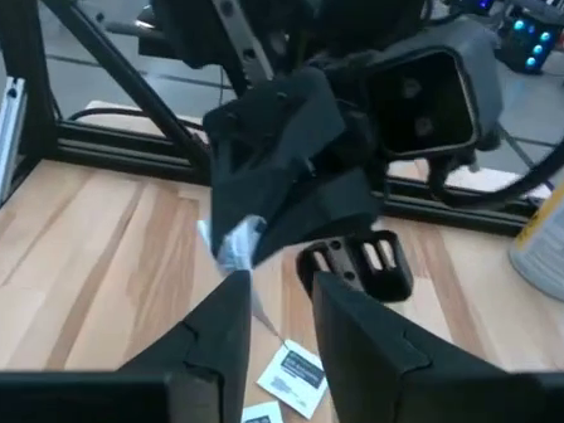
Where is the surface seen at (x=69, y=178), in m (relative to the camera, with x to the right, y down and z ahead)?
(-0.266, -0.042, 0.490)

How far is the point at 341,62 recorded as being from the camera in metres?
0.191

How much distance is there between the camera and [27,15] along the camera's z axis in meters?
0.389

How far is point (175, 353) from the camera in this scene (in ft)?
0.202

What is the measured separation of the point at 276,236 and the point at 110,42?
376 mm

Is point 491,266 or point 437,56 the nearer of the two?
point 437,56

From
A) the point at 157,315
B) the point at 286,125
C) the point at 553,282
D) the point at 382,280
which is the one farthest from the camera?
the point at 553,282

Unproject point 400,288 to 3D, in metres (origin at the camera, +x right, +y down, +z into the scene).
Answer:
(0.060, 0.039, 0.214)

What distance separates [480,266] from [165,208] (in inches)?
15.43

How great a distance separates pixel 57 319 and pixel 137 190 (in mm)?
199

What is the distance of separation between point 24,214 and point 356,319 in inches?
18.09

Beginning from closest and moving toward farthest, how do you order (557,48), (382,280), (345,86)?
(345,86), (382,280), (557,48)

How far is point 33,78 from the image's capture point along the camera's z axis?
0.431 metres

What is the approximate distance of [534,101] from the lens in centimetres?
334.4

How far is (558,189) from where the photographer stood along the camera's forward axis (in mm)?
483

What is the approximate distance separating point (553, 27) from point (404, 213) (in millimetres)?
3772

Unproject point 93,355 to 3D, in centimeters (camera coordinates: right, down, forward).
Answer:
(-15.7, 12.0, 32.5)

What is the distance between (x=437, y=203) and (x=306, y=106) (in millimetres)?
455

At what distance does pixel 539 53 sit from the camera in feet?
11.699

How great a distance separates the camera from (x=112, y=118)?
583 millimetres

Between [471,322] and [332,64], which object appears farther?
[471,322]

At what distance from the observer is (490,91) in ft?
0.588

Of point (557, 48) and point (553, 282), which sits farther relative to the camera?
point (557, 48)
